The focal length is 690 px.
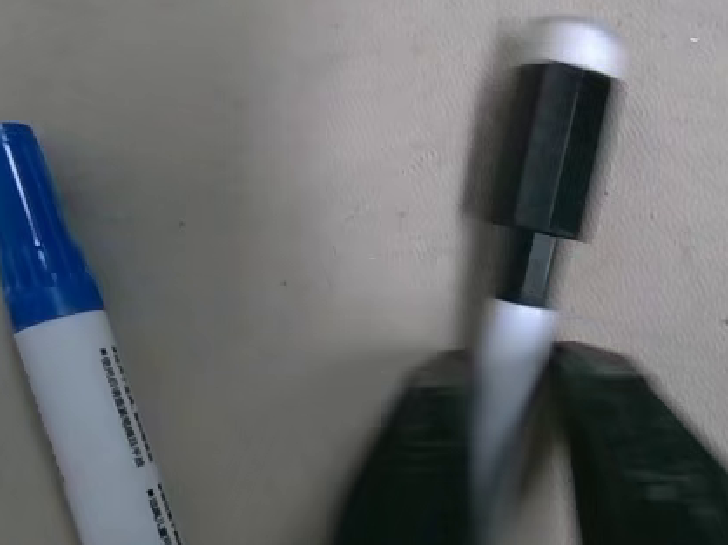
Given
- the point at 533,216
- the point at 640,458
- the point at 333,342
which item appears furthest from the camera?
the point at 333,342

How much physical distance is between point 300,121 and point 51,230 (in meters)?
0.041

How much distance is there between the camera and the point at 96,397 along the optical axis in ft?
0.355

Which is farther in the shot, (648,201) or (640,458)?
(648,201)

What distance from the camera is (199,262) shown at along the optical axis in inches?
4.53

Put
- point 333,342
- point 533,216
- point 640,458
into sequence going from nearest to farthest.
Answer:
point 640,458 < point 533,216 < point 333,342

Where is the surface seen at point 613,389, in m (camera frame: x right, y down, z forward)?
(0.031, 0.014, 0.081)

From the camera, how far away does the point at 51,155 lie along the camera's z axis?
11.8cm

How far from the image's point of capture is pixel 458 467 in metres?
0.073

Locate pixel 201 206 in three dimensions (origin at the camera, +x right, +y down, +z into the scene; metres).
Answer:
(-0.026, -0.011, 0.115)

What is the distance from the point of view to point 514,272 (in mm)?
93

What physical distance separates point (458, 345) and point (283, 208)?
1.41 inches

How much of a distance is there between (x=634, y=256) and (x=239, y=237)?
0.063 meters

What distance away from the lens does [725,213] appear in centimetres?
10.3

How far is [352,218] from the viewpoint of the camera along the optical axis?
11.1 centimetres

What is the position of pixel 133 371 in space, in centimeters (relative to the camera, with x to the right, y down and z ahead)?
(-3.8, 1.6, 11.7)

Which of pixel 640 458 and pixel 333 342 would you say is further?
pixel 333 342

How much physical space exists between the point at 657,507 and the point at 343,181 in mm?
68

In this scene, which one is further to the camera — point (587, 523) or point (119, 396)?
point (119, 396)

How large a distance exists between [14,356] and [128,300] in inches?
0.85

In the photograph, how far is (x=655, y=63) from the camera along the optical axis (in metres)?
0.104

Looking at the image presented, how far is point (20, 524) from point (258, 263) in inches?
2.34

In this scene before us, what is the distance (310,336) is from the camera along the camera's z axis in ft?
0.370
